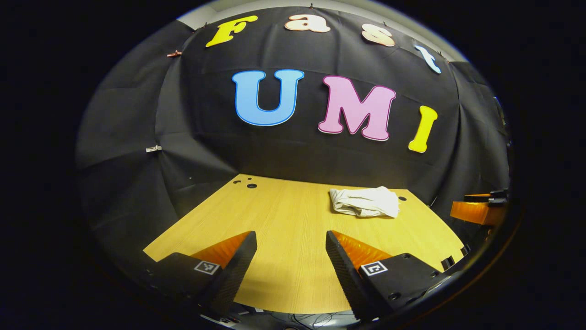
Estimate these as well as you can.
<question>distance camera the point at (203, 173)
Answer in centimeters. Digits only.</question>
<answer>80.0</answer>
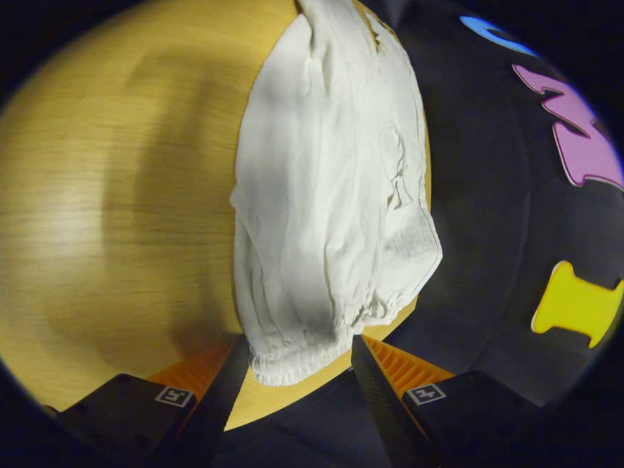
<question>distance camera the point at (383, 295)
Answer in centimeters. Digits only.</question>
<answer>22.5</answer>
